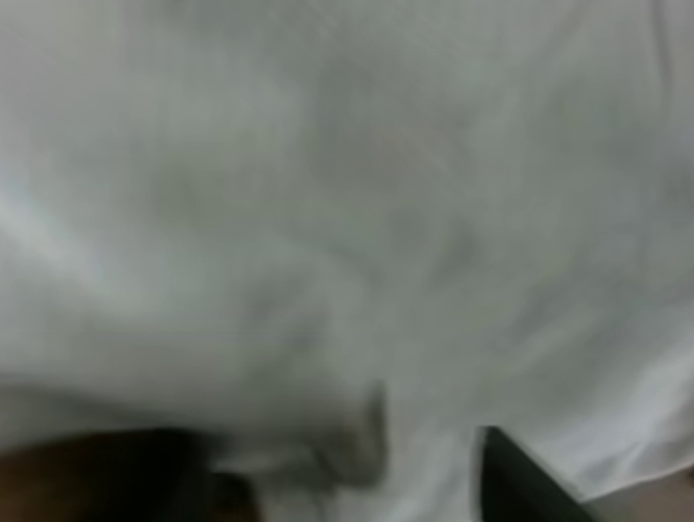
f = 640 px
<question>How should I move — left/right, up/down — so the gripper aims at the white cloth @ column 257, row 150? Reply in plain English.</question>
<answer>About 9 millimeters to the left and 49 millimeters up.</answer>
